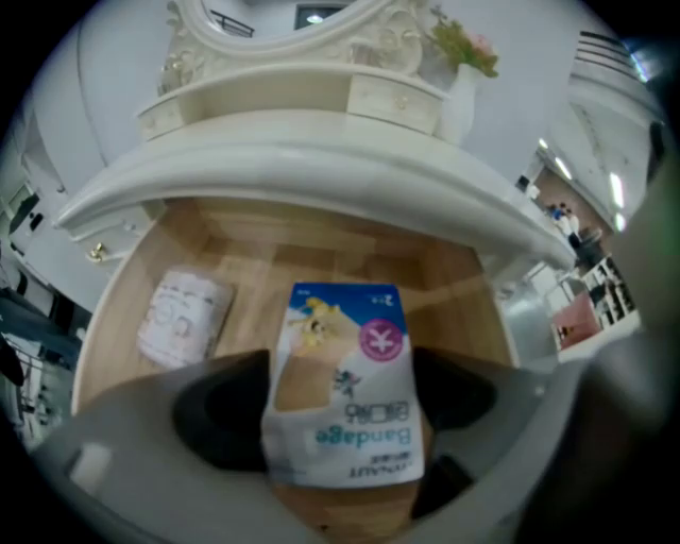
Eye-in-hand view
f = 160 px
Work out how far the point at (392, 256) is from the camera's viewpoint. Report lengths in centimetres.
20.3 centimetres
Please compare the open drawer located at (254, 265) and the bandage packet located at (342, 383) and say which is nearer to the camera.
the bandage packet
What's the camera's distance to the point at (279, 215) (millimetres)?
164 millimetres
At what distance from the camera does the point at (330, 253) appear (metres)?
0.197 metres
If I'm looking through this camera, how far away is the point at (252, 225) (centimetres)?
17.7 centimetres
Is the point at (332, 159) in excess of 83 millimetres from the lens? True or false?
false
